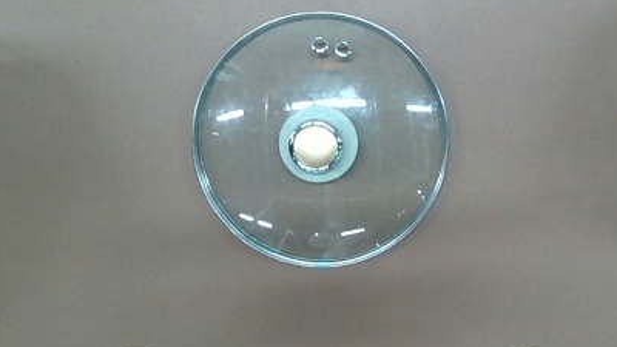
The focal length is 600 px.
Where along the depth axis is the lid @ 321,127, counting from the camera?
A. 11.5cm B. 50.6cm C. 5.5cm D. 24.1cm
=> B
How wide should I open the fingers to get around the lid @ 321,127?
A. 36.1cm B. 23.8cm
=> B
